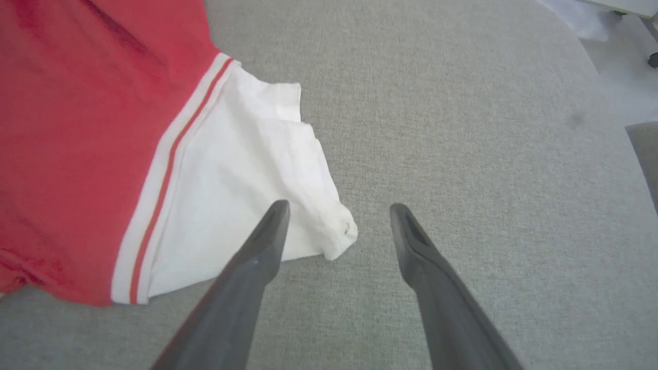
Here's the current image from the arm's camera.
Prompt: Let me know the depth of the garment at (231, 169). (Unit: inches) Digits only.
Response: 5.8

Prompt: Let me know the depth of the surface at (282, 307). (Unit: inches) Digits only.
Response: 5.3

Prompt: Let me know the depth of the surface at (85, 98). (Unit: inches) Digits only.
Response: 6.2

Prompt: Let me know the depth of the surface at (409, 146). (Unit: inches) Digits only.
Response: 6.9

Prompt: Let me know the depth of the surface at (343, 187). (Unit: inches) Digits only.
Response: 6.2

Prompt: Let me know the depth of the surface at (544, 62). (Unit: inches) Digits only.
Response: 9.5

